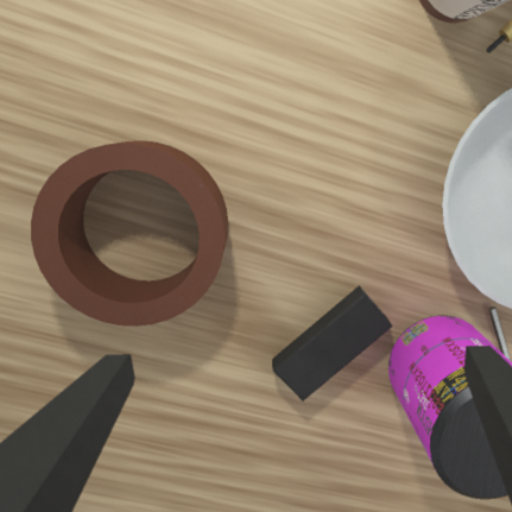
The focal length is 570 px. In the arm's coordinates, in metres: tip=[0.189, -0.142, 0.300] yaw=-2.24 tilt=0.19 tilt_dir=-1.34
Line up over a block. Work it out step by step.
Block: pixel (330, 343)
Spot straight below the gripper: (275, 228)
Offset right in the picture ≈ 0.033 m
Offset up in the picture ≈ -0.075 m
Picture right, in the arm's axes = (cos(yaw), sin(yaw)) = (cos(-2.24), sin(-2.24)) = (-0.620, -0.784)
Picture up, in the arm's axes = (-sin(yaw), cos(yaw)) = (0.784, -0.620)
Move = offset right * picture right + offset up * picture up = 0.033 * (-0.620, -0.784) + (-0.075) * (0.784, -0.620) = (-0.079, 0.021) m
New position = tip + move = (0.189, -0.142) + (-0.079, 0.021) = (0.110, -0.121) m
Distance to move = sqrt((-0.079)^2 + 0.021^2) = 0.082 m
Lined up before moving (within 0.02 m)? 0.082 >= 0.02, so no
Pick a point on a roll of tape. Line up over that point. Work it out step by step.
Roll of tape: pixel (83, 266)
Spot straight below the gripper: (275, 228)
Offset right in the picture ≈ -0.115 m
Offset up in the picture ≈ -0.013 m
Picture right, in the arm's axes = (cos(yaw), sin(yaw)) = (cos(-2.24), sin(-2.24)) = (-0.620, -0.784)
Picture up, in the arm's axes = (-sin(yaw), cos(yaw)) = (0.784, -0.620)
Move = offset right * picture right + offset up * picture up = -0.115 * (-0.620, -0.784) + (-0.013) * (0.784, -0.620) = (0.061, 0.098) m
New position = tip + move = (0.189, -0.142) + (0.061, 0.098) = (0.250, -0.044) m
Distance to move = sqrt(0.061^2 + 0.098^2) = 0.115 m
Lined up before moving (within 0.02 m)? 0.115 >= 0.02, so no
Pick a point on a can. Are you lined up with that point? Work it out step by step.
Can: pixel (447, 403)
Spot straight below the gripper: (275, 228)
Offset right in the picture ≈ 0.084 m
Offset up in the picture ≈ -0.079 m
Picture right, in the arm's axes = (cos(yaw), sin(yaw)) = (cos(-2.24), sin(-2.24)) = (-0.620, -0.784)
Picture up, in the arm's axes = (-sin(yaw), cos(yaw)) = (0.784, -0.620)
Move = offset right * picture right + offset up * picture up = 0.084 * (-0.620, -0.784) + (-0.079) * (0.784, -0.620) = (-0.114, -0.017) m
New position = tip + move = (0.189, -0.142) + (-0.114, -0.017) = (0.075, -0.159) m
Distance to move = sqrt((-0.114)^2 + (-0.017)^2) = 0.115 m
Lined up (within 0.02 m)? 0.115 >= 0.02, so no
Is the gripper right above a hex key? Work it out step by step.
Hex key: pixel (503, 340)
Spot straight below the gripper: (275, 228)
Offset right in the picture ≈ 0.160 m
Offset up in the picture ≈ -0.088 m
Picture right, in the arm's axes = (cos(yaw), sin(yaw)) = (cos(-2.24), sin(-2.24)) = (-0.620, -0.784)
Picture up, in the arm's axes = (-sin(yaw), cos(yaw)) = (0.784, -0.620)
Move = offset right * picture right + offset up * picture up = 0.160 * (-0.620, -0.784) + (-0.088) * (0.784, -0.620) = (-0.168, -0.071) m
New position = tip + move = (0.189, -0.142) + (-0.168, -0.071) = (0.021, -0.213) m
Distance to move = sqrt((-0.168)^2 + (-0.071)^2) = 0.182 m
Lined up (within 0.02 m)? 0.182 >= 0.02, so no
